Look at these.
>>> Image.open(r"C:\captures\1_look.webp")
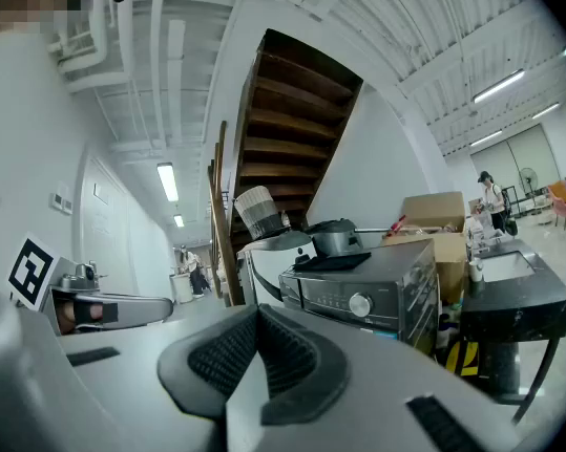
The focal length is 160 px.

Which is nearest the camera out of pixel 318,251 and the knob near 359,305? The knob near 359,305
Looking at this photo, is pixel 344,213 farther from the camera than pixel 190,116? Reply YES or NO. YES
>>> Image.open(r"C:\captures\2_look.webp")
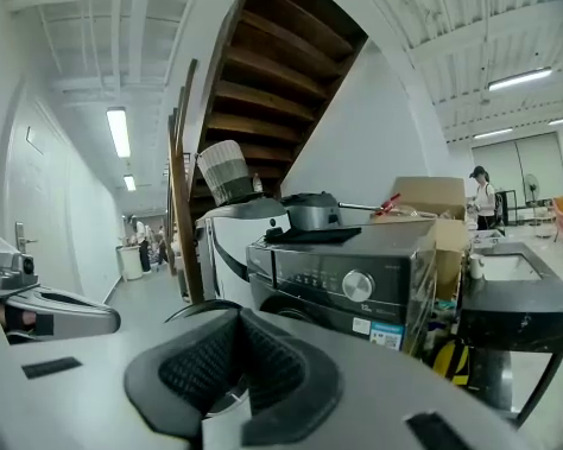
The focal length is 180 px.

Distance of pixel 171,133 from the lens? 5.5ft
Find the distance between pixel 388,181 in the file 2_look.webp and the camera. 5.1ft
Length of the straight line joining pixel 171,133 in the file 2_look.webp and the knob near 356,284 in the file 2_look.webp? 7.3ft
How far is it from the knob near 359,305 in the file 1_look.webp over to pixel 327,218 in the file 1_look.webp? 6.3ft
